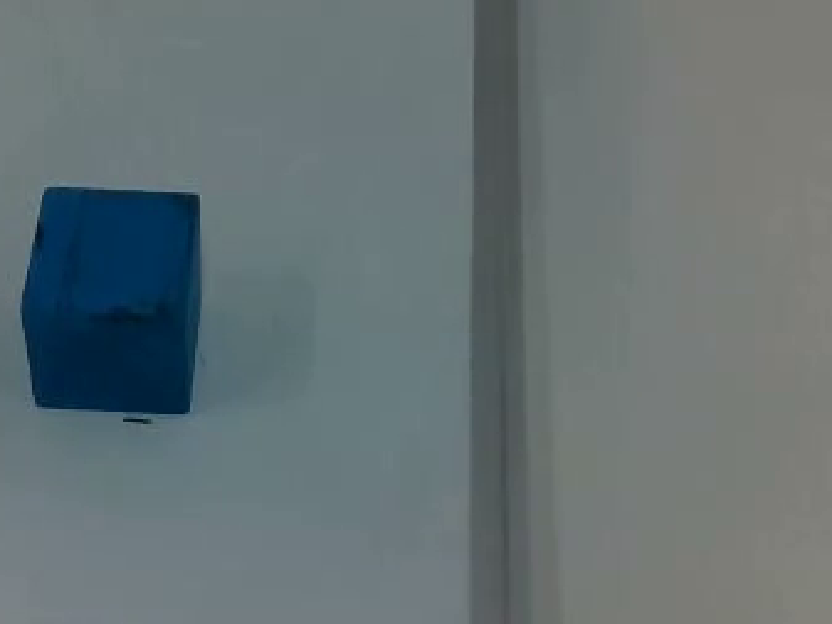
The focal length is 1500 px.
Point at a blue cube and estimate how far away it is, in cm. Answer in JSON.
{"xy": [112, 299], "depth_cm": 44.1}
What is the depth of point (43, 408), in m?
0.48
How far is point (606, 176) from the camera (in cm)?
54.6
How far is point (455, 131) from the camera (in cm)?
55.8
